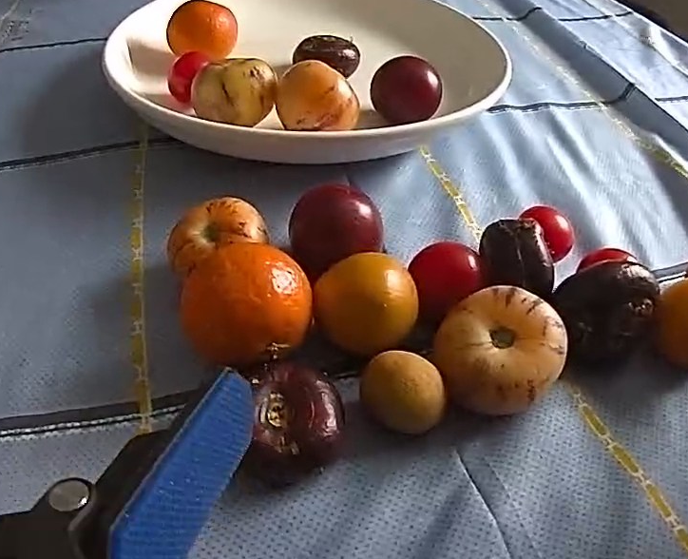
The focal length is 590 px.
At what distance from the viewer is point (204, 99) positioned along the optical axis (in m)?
0.276

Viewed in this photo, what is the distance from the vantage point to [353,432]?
19.4 centimetres

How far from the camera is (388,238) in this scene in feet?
0.862

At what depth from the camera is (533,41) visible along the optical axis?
1.495 ft

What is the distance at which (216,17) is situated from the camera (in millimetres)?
328

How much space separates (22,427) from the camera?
0.183 metres

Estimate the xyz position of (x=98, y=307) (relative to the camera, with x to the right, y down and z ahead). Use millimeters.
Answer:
(-101, 13, 225)

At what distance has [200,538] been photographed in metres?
0.163

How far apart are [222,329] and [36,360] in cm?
8.5

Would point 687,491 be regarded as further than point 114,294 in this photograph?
No

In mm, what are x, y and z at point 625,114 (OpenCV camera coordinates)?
(200, -118, 372)

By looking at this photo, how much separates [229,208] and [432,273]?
0.082m

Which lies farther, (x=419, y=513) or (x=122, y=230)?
(x=122, y=230)

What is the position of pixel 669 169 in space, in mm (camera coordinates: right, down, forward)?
(201, -67, 319)

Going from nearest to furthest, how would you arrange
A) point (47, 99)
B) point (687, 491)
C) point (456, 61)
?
point (687, 491) < point (47, 99) < point (456, 61)

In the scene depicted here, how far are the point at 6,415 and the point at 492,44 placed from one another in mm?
349

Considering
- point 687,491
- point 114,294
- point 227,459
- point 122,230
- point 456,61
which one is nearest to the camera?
point 227,459

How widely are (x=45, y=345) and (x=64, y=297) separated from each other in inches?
1.01

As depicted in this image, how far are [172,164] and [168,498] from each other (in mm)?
235

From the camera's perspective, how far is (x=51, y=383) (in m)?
0.198

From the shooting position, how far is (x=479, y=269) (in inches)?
8.47

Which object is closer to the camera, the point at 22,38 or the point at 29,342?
the point at 29,342

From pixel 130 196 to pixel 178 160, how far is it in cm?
3.6
